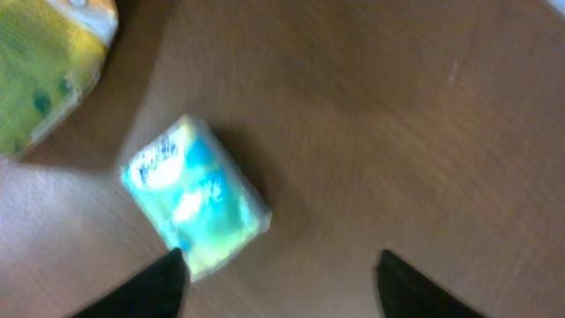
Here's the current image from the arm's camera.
* **range to the surface at (111, 111):** 196 mm
* **the surface at (551, 198) camera distance:** 159 mm
* **depth at the surface at (243, 97):** 185 mm
